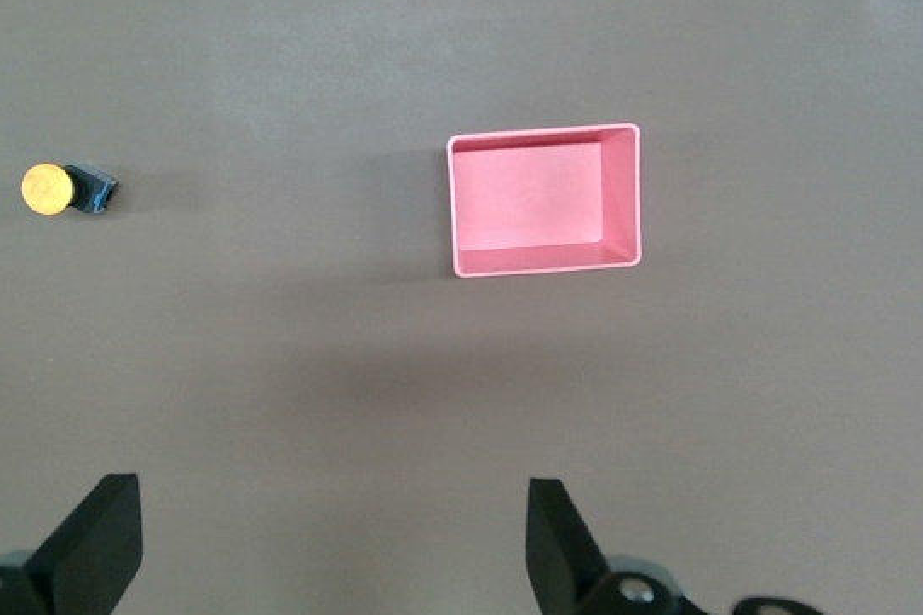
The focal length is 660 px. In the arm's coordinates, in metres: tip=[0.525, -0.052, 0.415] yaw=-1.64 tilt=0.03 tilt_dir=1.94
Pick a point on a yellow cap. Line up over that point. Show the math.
Yellow cap: pixel (48, 188)
Where the gripper would land: (382, 260)
Error right in the picture ≈ -0.249 m
Error up in the picture ≈ 0.068 m
Picture right, in the arm's axes = (cos(yaw), sin(yaw)) = (cos(-1.64), sin(-1.64)) = (-0.069, -0.998)
Picture up, in the arm's axes = (-sin(yaw), cos(yaw)) = (0.998, -0.069)
Move = error right × picture right + error up × picture up = -0.249 × (-0.069, -0.998) + 0.068 × (0.998, -0.069) = (0.085, 0.244) m
Target = tip + move = (0.525, -0.052) + (0.085, 0.244) = (0.610, 0.192) m
Distance to move = √(0.085² + 0.244²) = 0.258 m
Lined up before the move (within 0.02 m)? 0.258 ≥ 0.02, so no
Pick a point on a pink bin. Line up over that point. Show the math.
Pink bin: pixel (544, 200)
Where the gripper would land: (382, 260)
Error right in the picture ≈ 0.140 m
Error up in the picture ≈ 0.052 m
Picture right, in the arm's axes = (cos(yaw), sin(yaw)) = (cos(-1.64), sin(-1.64)) = (-0.069, -0.998)
Picture up, in the arm's axes = (-sin(yaw), cos(yaw)) = (0.998, -0.069)
Move = error right × picture right + error up × picture up = 0.140 × (-0.069, -0.998) + 0.052 × (0.998, -0.069) = (0.042, -0.143) m
Target = tip + move = (0.525, -0.052) + (0.042, -0.143) = (0.567, -0.195) m
Distance to move = √(0.042² + (-0.143)²) = 0.149 m
Lined up before the move (within 0.02 m)? 0.149 ≥ 0.02, so no
